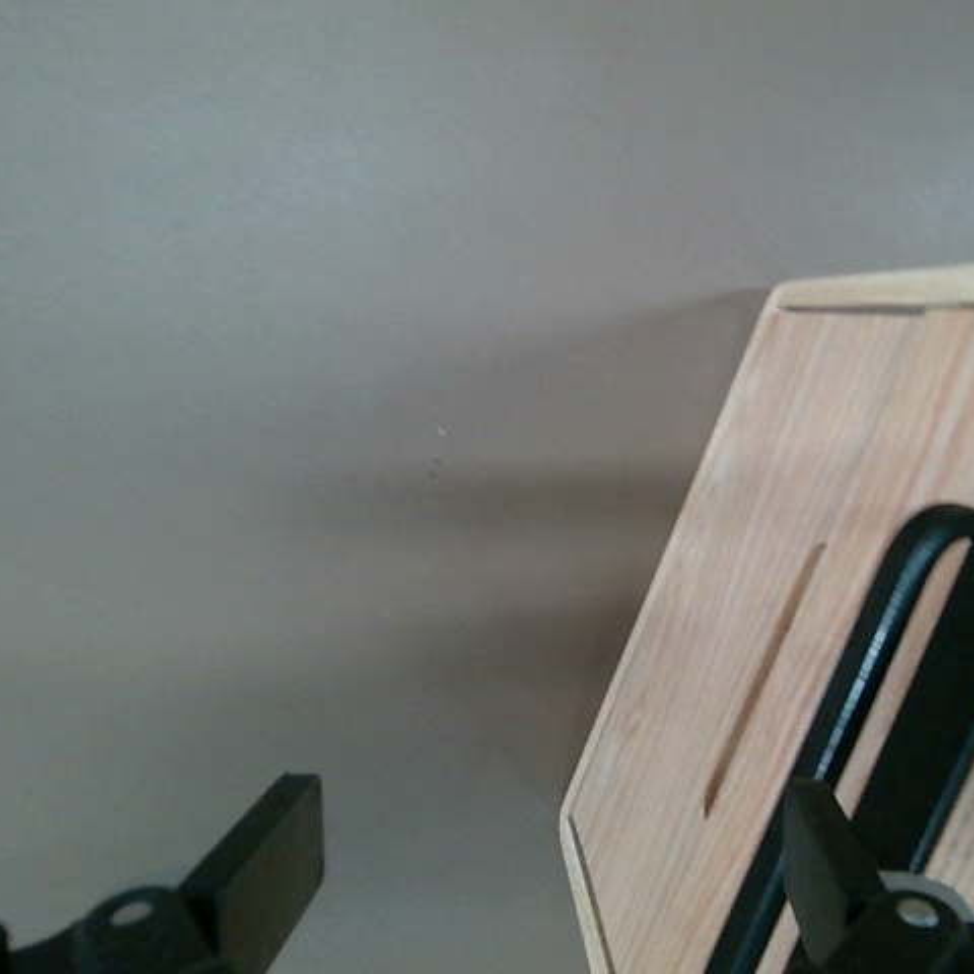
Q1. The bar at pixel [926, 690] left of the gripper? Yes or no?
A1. no

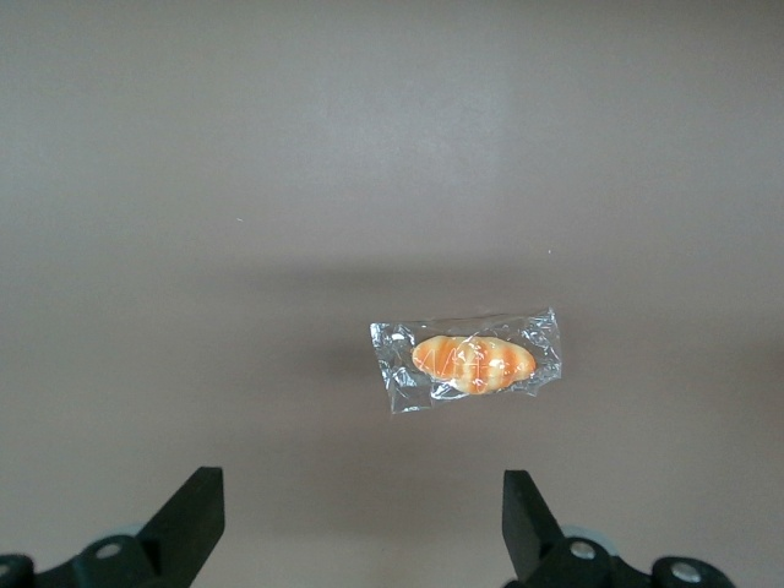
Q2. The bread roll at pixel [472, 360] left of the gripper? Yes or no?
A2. no

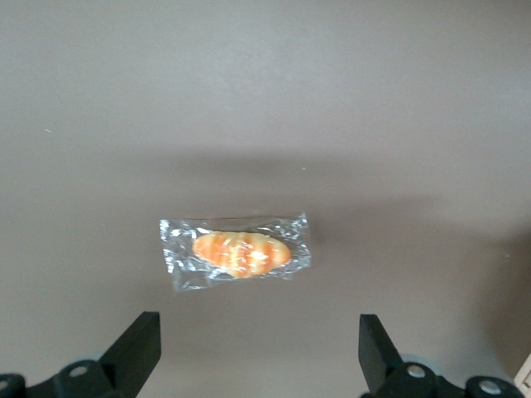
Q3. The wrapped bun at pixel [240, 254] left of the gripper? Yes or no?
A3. yes

